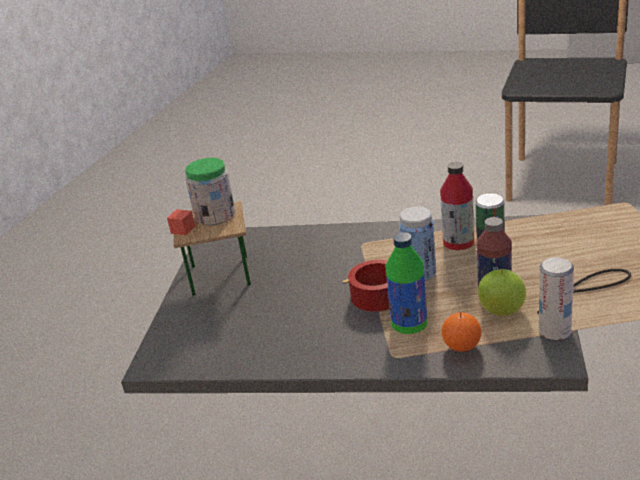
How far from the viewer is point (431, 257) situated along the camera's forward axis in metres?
1.506

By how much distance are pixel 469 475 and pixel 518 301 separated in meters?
0.868

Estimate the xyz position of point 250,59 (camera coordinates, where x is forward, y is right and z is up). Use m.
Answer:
(5.347, -0.460, 1.194)

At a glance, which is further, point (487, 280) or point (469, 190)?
point (469, 190)

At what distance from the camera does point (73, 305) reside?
301.4 cm

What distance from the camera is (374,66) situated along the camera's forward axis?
193.50 inches

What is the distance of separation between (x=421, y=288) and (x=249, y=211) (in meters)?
2.186

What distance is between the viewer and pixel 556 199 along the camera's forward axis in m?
3.244

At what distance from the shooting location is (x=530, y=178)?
11.238ft

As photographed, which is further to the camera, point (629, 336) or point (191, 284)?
point (629, 336)

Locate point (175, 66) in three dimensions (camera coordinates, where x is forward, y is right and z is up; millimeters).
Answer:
(4836, -864, 1038)

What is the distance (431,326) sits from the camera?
1.408m

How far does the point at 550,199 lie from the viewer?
3250 millimetres

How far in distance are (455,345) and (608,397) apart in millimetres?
1141

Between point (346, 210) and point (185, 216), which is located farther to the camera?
point (346, 210)

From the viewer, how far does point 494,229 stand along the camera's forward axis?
4.616 ft

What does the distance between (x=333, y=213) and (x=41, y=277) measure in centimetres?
120.5

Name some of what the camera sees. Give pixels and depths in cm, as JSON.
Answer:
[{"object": "jar", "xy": [210, 191], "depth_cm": 152.0}]
